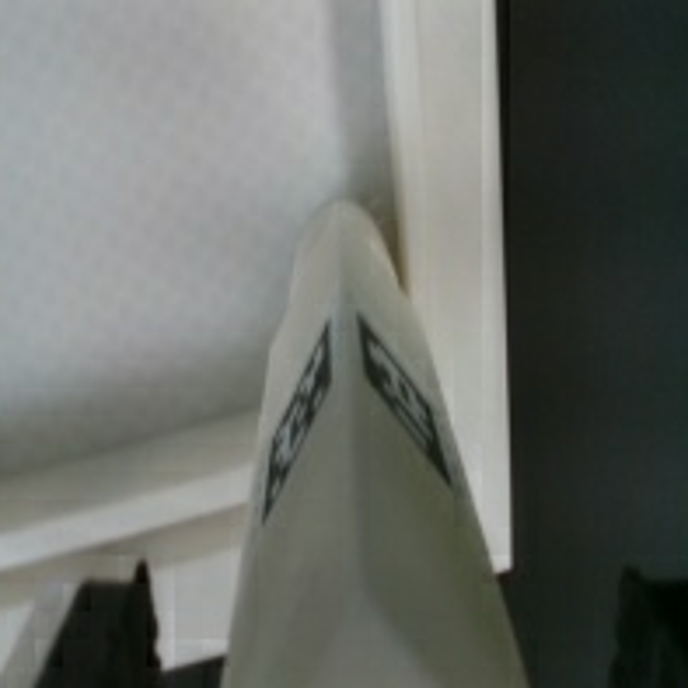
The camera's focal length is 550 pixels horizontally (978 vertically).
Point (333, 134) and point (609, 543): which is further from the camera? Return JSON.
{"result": "point (609, 543)"}
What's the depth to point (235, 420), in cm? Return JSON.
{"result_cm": 18.5}
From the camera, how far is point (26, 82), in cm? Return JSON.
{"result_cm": 16.6}
